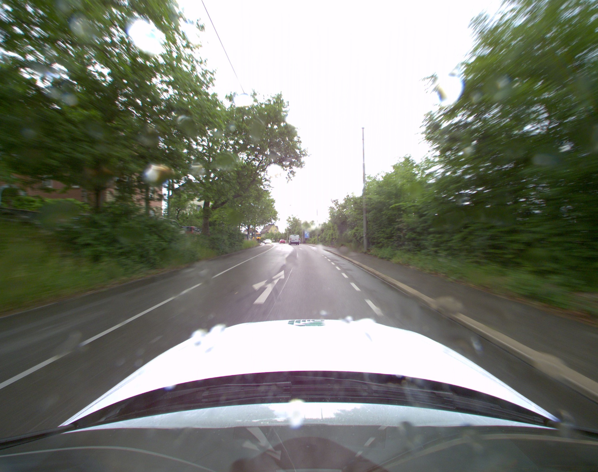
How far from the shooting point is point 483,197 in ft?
21.1

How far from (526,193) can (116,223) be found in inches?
525

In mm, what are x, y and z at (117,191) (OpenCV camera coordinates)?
(-8166, -1887, 9832)

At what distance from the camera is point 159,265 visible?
36.0 ft

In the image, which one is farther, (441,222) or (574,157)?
(441,222)

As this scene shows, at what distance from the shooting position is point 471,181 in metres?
6.49

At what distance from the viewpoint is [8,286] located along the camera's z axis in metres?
5.38

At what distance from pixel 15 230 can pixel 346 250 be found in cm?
1928

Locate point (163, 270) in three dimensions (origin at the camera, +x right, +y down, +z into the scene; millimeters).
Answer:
(-6785, 1709, 10907)

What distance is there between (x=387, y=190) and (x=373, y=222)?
10.2 feet

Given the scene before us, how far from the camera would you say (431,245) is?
901 centimetres

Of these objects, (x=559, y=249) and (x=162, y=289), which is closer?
(x=559, y=249)

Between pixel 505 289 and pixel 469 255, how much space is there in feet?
7.35

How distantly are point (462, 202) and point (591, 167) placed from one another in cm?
363

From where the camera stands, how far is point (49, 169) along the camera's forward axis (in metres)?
8.36

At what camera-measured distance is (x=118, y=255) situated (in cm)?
889

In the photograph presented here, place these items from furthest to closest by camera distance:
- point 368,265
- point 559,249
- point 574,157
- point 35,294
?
point 368,265, point 35,294, point 559,249, point 574,157

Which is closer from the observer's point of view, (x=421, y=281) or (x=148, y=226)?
(x=421, y=281)

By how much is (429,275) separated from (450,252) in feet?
4.53

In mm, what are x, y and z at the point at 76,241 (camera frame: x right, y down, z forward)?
(-7743, 219, 7650)

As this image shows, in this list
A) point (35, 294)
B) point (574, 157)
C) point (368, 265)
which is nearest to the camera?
point (574, 157)

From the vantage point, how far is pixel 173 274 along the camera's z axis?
10.1 meters

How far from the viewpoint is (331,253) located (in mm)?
20542
